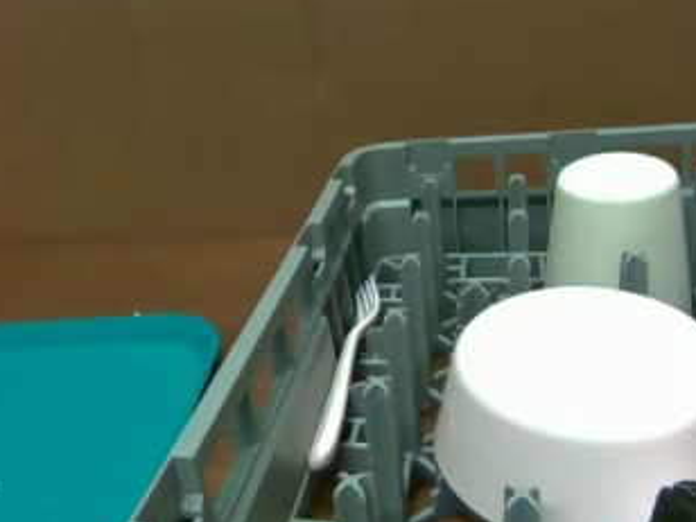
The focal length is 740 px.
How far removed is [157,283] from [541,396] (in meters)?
0.406

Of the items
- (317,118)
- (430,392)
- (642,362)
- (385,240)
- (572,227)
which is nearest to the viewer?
(642,362)

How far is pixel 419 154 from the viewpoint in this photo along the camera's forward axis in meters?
0.510

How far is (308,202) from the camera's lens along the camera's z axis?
64.5 centimetres

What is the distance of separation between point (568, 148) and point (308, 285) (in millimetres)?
209

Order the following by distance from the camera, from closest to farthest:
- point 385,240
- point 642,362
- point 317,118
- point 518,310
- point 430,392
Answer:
point 642,362 → point 518,310 → point 430,392 → point 385,240 → point 317,118

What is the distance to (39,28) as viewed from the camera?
61.1 cm

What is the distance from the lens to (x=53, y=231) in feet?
2.312

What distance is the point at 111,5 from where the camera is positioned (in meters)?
0.592

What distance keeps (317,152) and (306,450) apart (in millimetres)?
333

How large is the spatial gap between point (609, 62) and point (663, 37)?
0.040 meters

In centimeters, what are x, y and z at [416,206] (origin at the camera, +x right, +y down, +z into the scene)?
(4.8, -3.9, 52.8)

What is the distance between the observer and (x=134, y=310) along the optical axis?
0.558 m

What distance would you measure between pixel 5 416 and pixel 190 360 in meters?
0.120

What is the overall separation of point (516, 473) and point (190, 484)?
4.38 inches

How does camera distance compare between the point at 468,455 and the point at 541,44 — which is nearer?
the point at 468,455

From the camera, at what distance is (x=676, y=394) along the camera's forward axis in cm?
25.5

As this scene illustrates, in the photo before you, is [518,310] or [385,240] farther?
[385,240]

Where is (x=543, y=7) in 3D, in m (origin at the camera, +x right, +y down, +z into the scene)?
(0.144, -0.187, 0.546)

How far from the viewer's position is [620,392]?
25.9 centimetres

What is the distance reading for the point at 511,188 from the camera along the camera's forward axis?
495 millimetres

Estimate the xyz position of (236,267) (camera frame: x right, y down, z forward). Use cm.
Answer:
(-9.4, 0.5, 60.8)

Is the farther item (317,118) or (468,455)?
(317,118)
